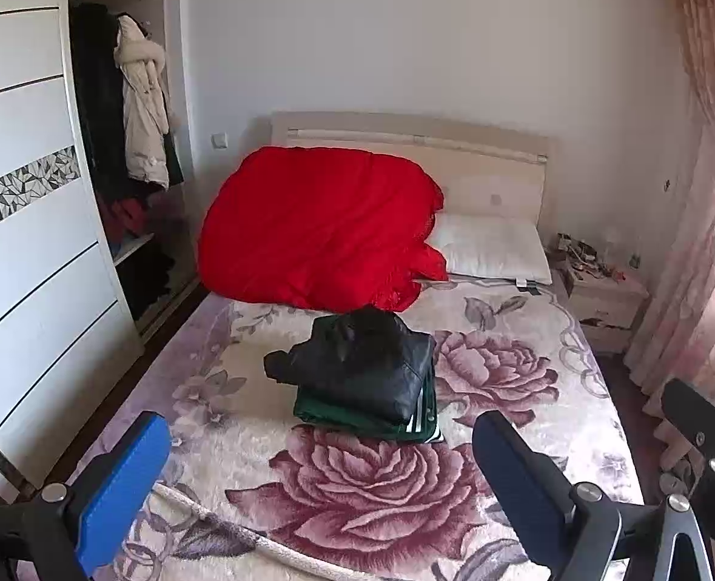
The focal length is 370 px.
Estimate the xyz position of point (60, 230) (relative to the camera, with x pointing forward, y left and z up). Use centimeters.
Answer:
(86.2, 90.9, 19.8)

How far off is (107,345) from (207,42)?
4.916 ft

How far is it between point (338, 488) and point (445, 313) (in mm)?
629

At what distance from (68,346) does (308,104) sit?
1438 millimetres

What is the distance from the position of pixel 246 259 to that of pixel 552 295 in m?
1.067

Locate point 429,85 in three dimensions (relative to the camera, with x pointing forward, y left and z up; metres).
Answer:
(1.442, -0.342, 0.907)

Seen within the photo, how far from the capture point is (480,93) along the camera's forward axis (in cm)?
141.6

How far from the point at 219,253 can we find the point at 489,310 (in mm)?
886

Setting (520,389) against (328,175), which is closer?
(520,389)

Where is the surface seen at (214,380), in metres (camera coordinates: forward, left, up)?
(0.789, 0.326, -0.208)

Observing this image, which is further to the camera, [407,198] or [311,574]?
[407,198]

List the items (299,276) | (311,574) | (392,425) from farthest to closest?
(299,276) → (392,425) → (311,574)

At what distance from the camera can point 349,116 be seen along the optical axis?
1.555m

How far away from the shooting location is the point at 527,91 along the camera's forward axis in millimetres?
1356

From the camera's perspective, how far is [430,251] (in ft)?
3.715

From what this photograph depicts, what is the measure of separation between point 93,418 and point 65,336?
16.08 inches

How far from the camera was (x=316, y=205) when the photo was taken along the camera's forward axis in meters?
1.177

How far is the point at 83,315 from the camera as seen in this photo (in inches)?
40.04

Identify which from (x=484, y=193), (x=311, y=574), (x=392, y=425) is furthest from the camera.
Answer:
(x=484, y=193)

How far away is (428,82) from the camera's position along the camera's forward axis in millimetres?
1435

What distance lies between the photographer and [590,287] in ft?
4.004

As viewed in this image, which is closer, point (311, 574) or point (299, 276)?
point (311, 574)

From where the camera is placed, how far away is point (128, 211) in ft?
4.266
